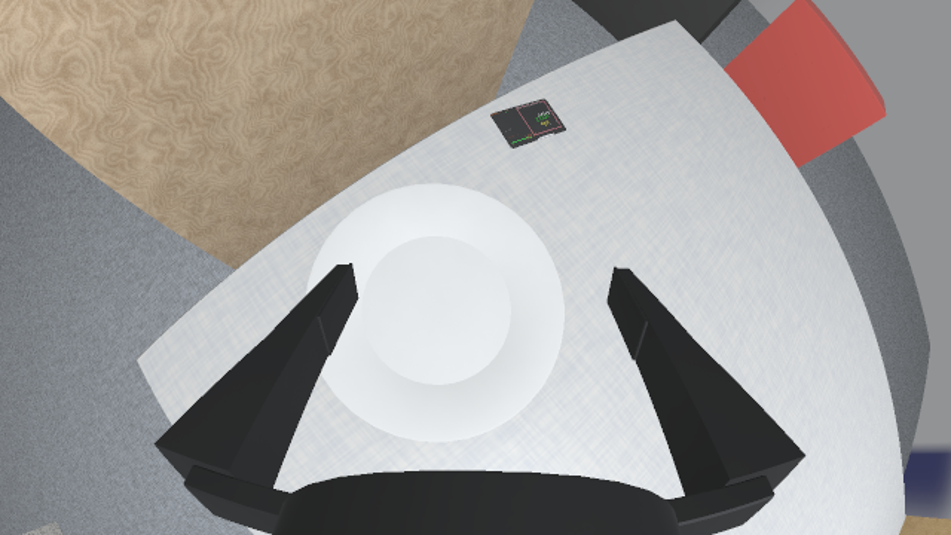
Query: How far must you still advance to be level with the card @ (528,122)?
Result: 355 millimetres
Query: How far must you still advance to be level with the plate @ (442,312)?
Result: 176 millimetres
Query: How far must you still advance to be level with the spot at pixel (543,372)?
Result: 146 millimetres
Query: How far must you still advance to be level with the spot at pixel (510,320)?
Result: 184 millimetres
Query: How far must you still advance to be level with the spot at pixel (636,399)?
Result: 149 millimetres
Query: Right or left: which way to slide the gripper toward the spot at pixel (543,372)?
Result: Right
